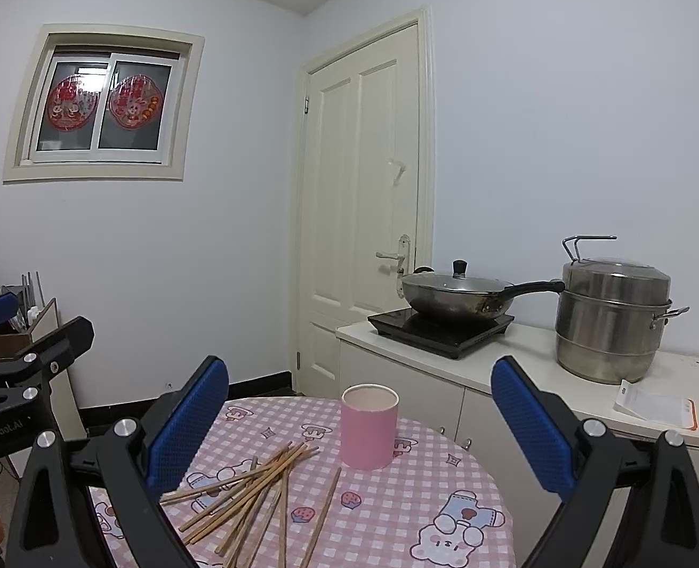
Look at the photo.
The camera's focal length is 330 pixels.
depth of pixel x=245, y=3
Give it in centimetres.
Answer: about 143.9 cm
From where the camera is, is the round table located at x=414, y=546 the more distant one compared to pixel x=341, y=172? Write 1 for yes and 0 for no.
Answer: 0
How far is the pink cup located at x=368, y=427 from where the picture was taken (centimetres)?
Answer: about 41.4 cm
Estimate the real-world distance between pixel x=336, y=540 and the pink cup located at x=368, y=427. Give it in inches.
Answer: about 6.4 in
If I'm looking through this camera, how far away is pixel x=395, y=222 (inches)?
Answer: about 53.0 in
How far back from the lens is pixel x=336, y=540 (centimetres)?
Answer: about 29.3 cm
